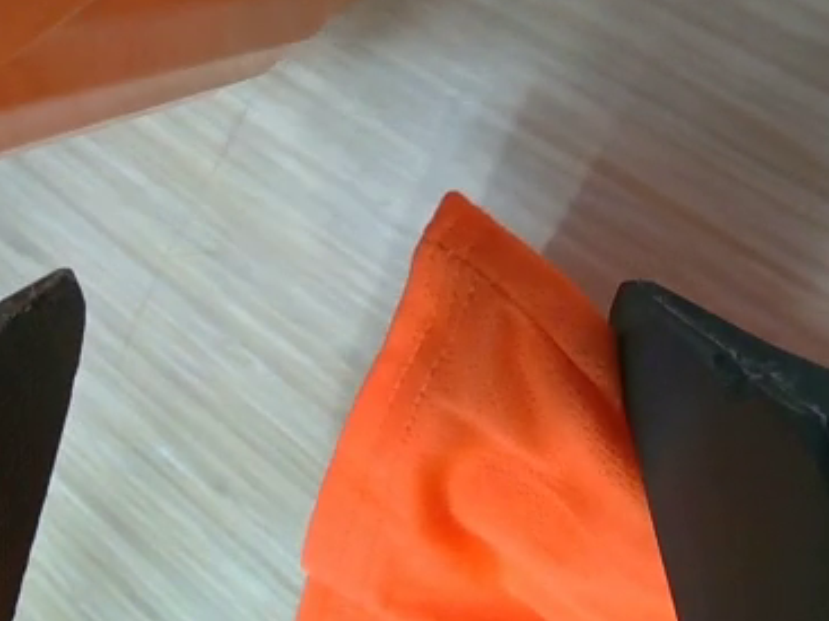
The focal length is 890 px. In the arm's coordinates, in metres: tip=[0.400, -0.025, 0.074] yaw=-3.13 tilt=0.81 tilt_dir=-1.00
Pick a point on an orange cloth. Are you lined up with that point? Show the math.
Orange cloth: pixel (491, 588)
Where the gripper would land if lowered vertically: (487, 222)
Offset right in the image ≈ 0.017 m
Offset up in the image ≈ -0.066 m
Image right, in the arm's axes = (cos(yaw), sin(yaw)) = (cos(-3.13), sin(-3.13)) = (-1.000, -0.012)
Image up, in the arm's axes = (-sin(yaw), cos(yaw)) = (0.012, -1.000)
Move = offset right * image right + offset up * image up = 0.017 * (-1.000, -0.012) + (-0.066) * (0.012, -1.000) = (-0.018, 0.066) m
Goal = tip + move = (0.400, -0.025) + (-0.018, 0.066) = (0.382, 0.041) m
Length of the move = sqrt((-0.018)^2 + 0.066^2) = 0.068 m
Lined up (within 0.02 m)? 0.068 >= 0.02, so no
